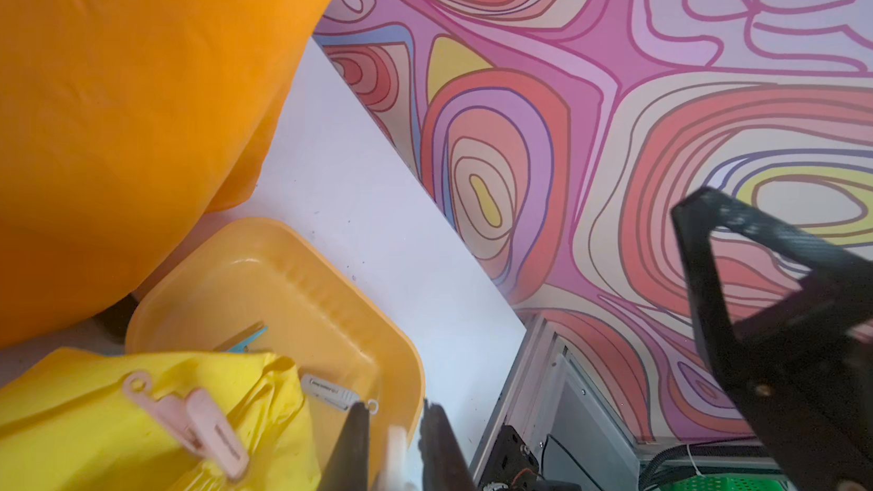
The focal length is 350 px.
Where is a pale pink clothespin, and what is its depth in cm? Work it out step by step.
Position in the image: (191, 419)
Edges: (139, 370), (247, 464)
Apparent span = sqrt((247 - 139)^2 + (464 - 370)^2) = 143 px
Physical span ≈ 7.7 cm
Distance = focal length * physical span / apparent span = 350 * 7.7 / 143 = 18.8 cm
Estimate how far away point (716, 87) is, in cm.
36.8
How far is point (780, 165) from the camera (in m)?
0.365
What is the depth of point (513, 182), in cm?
54.4
